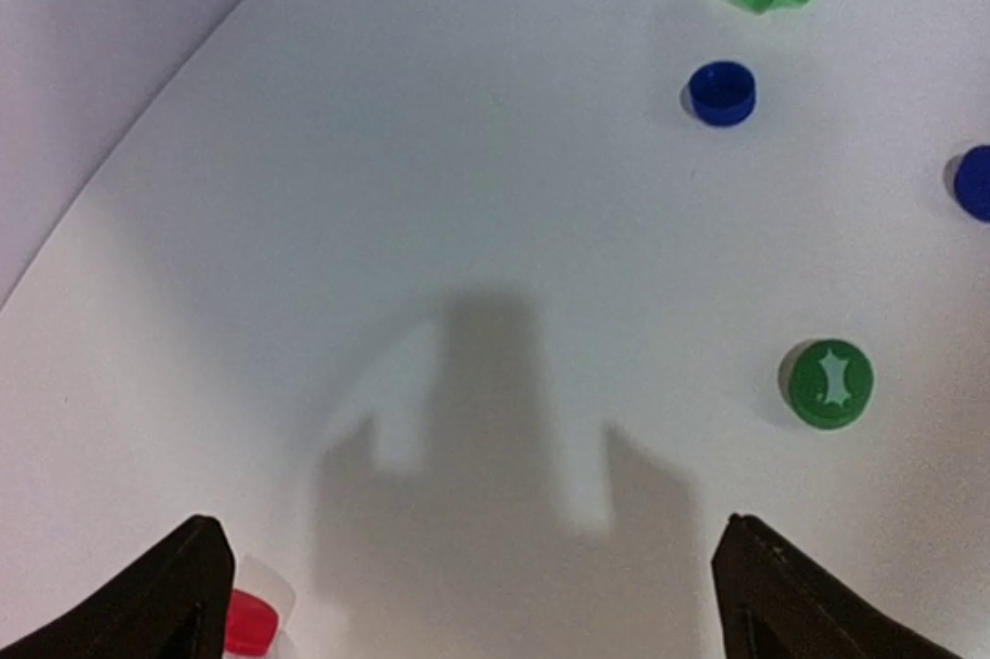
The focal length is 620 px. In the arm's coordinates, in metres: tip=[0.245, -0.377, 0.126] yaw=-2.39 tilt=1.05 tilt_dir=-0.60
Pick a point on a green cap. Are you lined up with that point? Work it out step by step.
Green cap: pixel (832, 381)
Going straight down, the gripper lands at: (599, 577)
Error right in the picture ≈ 0.087 m
Error up in the picture ≈ 0.052 m
Picture right, in the arm's axes = (cos(yaw), sin(yaw)) = (cos(-2.39), sin(-2.39)) = (-0.731, -0.683)
Picture up, in the arm's axes = (-sin(yaw), cos(yaw)) = (0.683, -0.731)
Move = error right · picture right + error up · picture up = 0.087 · (-0.731, -0.683) + 0.052 · (0.683, -0.731) = (-0.028, -0.097) m
Target = tip + move = (0.245, -0.377) + (-0.028, -0.097) = (0.217, -0.474) m
Distance to move = √((-0.028)² + (-0.097)²) = 0.101 m
Lined up (within 0.02 m)? 0.101 ≥ 0.02, so no
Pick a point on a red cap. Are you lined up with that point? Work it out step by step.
Red cap: pixel (253, 623)
Going straight down, the gripper lands at: (599, 577)
Error right in the picture ≈ -0.128 m
Error up in the picture ≈ -0.023 m
Picture right, in the arm's axes = (cos(yaw), sin(yaw)) = (cos(-2.39), sin(-2.39)) = (-0.731, -0.683)
Picture up, in the arm's axes = (-sin(yaw), cos(yaw)) = (0.683, -0.731)
Move = error right · picture right + error up · picture up = -0.128 · (-0.731, -0.683) + (-0.023) · (0.683, -0.731) = (0.078, 0.104) m
Target = tip + move = (0.245, -0.377) + (0.078, 0.104) = (0.323, -0.273) m
Distance to move = √(0.078² + 0.104²) = 0.130 m
Lined up (within 0.02 m)? 0.130 ≥ 0.02, so no
